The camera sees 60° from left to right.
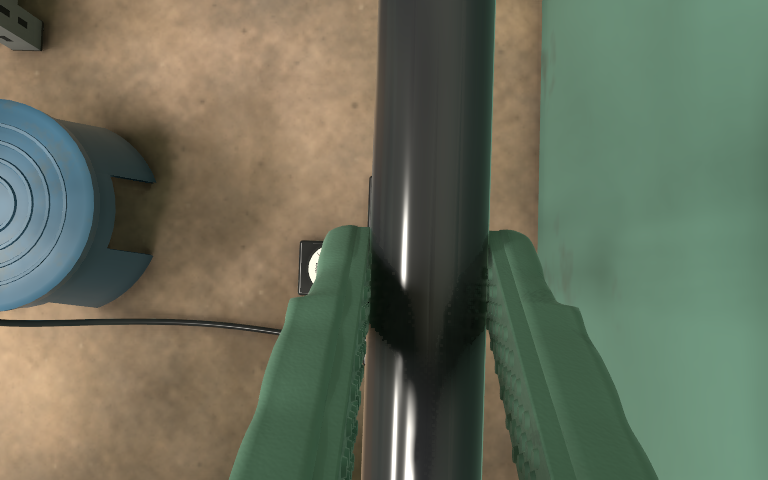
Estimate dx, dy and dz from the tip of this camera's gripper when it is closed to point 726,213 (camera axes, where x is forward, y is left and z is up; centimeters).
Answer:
(19.8, -17.6, 1.9)

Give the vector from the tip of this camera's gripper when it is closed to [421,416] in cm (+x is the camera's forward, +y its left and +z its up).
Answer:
(-2.5, 0.3, -3.3)

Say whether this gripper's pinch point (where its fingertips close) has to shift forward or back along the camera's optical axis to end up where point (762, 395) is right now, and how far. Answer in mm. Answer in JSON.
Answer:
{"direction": "forward", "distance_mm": 157}

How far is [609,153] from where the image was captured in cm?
57.1

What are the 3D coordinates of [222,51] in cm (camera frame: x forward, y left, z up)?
(86.9, 20.9, 24.4)

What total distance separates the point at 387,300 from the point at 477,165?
0.036 metres

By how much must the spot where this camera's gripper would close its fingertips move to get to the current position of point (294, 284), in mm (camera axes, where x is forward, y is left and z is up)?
(687, 125, -52)

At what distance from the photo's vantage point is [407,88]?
0.483 feet

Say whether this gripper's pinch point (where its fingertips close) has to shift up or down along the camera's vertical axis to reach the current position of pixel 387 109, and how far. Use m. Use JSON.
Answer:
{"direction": "up", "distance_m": 0.034}

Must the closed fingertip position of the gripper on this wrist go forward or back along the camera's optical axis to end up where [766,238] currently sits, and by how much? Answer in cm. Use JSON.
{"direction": "forward", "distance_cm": 15.7}

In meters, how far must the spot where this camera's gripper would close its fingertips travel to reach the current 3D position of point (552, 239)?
0.631

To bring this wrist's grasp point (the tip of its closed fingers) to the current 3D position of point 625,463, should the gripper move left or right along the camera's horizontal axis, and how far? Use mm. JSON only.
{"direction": "right", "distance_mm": 21}

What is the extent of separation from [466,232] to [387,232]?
0.057 feet

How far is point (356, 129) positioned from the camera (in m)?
0.862

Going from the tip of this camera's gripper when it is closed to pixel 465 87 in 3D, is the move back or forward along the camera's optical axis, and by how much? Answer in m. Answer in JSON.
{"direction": "back", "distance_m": 0.021}

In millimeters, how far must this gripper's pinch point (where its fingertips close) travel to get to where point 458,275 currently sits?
24

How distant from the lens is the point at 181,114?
34.12 inches

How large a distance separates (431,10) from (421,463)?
9.8cm

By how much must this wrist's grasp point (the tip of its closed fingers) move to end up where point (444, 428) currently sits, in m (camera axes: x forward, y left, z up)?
(-0.025, -0.002, -0.036)

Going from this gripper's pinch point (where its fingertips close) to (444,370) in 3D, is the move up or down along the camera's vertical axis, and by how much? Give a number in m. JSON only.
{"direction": "down", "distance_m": 0.023}
